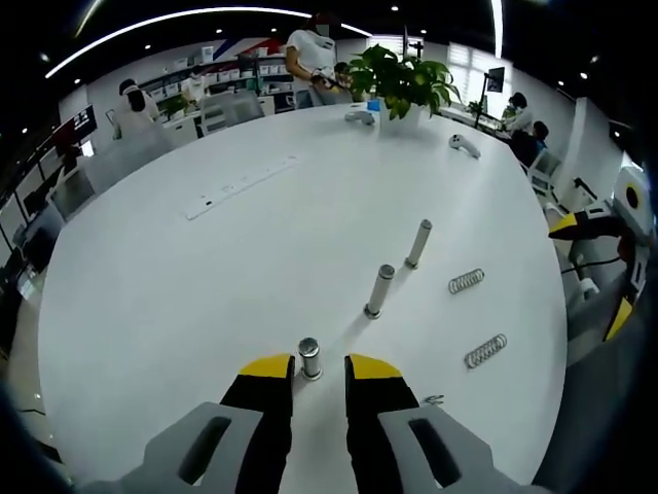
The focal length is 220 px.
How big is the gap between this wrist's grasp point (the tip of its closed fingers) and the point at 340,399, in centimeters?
5.4

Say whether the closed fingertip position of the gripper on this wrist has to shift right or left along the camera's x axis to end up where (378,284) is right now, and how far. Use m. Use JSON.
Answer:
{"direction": "right", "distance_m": 0.037}

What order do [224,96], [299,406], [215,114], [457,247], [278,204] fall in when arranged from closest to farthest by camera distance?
[299,406]
[457,247]
[278,204]
[224,96]
[215,114]

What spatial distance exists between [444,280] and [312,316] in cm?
14.8

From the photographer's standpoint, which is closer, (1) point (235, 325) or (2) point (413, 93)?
(1) point (235, 325)

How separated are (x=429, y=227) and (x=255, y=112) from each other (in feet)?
7.930

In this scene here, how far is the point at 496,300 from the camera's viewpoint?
0.187m

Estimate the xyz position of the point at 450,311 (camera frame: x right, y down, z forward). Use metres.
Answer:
(0.127, 0.056, 0.184)

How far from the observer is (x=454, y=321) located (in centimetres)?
17.6

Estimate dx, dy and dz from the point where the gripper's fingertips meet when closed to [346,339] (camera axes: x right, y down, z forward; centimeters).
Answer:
(1.7, 1.2, 5.6)

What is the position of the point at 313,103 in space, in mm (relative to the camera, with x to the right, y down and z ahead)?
(-67, -1026, 1206)

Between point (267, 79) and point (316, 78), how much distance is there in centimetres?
414.6

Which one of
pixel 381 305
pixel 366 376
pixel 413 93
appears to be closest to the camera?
pixel 366 376

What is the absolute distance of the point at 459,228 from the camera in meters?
0.275

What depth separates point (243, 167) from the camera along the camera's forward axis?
42.6 centimetres

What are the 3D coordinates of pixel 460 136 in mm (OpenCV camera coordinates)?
(490, -425, 575)

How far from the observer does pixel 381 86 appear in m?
0.497

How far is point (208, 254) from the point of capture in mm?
241

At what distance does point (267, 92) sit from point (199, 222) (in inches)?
209.92

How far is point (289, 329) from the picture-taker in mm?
178

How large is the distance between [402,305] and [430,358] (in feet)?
0.193

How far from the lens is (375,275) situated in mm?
218

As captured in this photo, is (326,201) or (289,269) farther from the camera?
(326,201)

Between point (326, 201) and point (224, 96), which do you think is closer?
point (326, 201)

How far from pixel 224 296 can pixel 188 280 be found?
58 mm

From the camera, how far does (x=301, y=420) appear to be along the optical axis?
12.4cm

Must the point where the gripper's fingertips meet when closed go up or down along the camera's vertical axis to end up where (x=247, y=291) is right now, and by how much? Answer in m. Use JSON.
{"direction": "up", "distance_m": 0.022}
